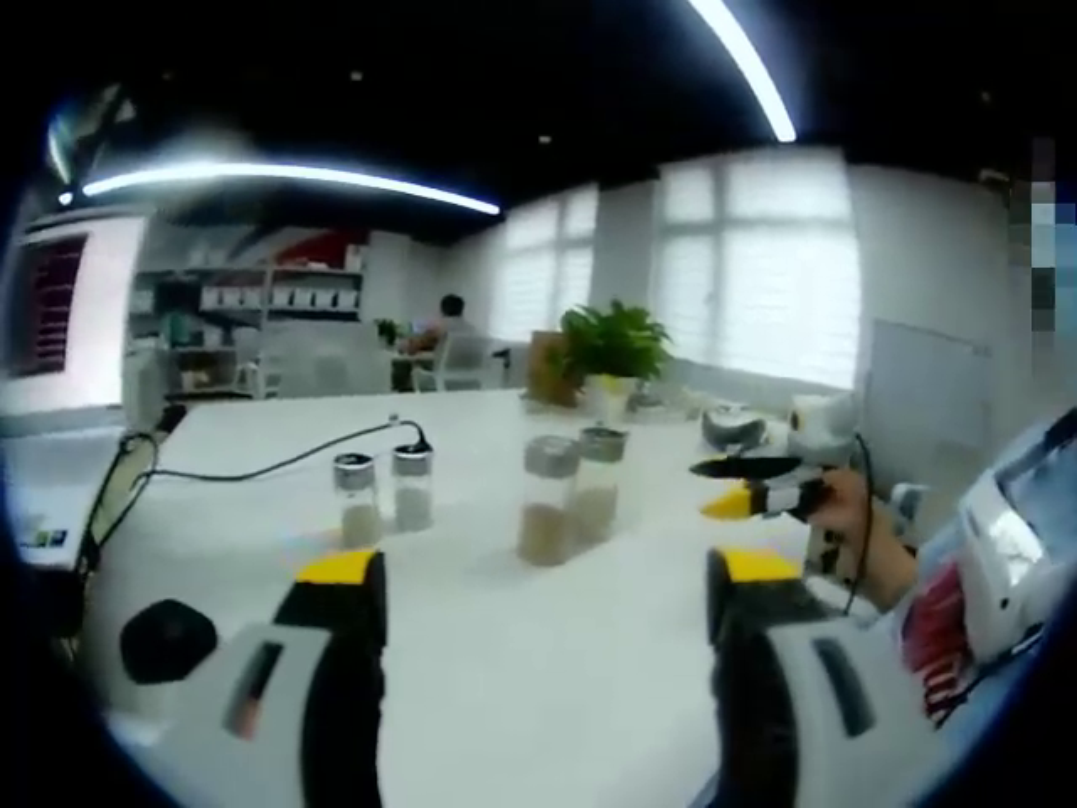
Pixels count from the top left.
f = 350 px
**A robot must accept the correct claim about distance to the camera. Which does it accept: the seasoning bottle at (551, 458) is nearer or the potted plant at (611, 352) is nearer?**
the seasoning bottle is nearer

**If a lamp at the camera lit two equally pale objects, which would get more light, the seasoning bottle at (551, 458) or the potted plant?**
the seasoning bottle

